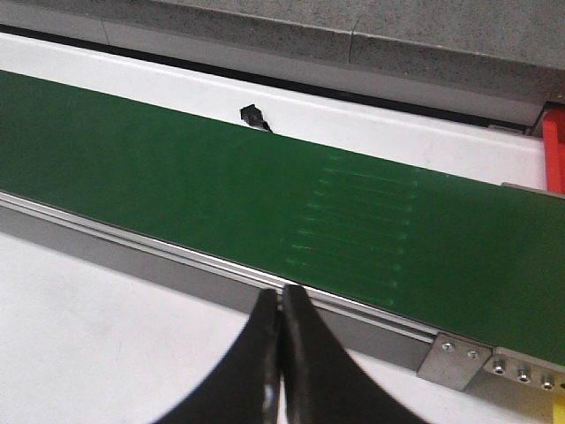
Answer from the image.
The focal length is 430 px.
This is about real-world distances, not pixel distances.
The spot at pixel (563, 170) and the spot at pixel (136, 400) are 18.6in apart.
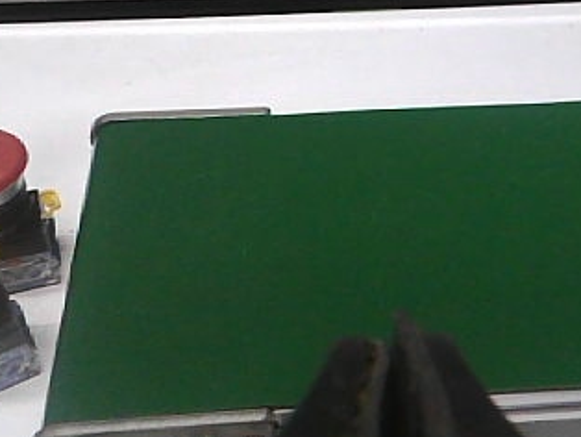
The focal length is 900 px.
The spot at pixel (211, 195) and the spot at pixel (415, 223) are 3.4in apart.
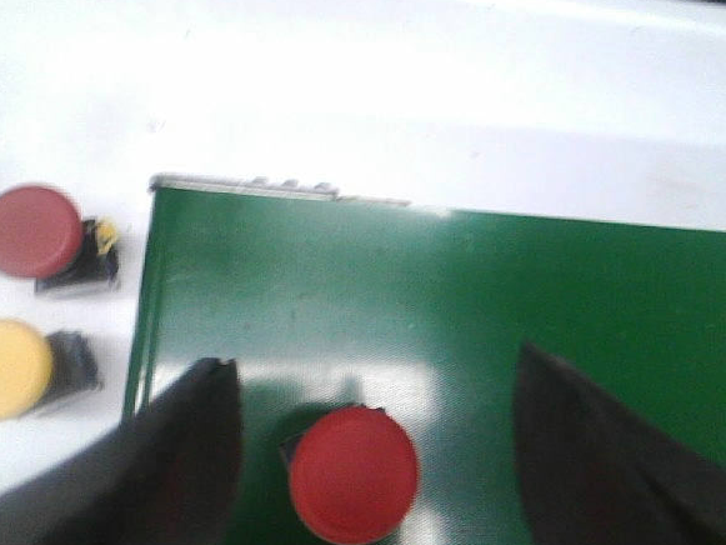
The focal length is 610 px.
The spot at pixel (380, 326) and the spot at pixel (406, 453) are 3.5in apart.
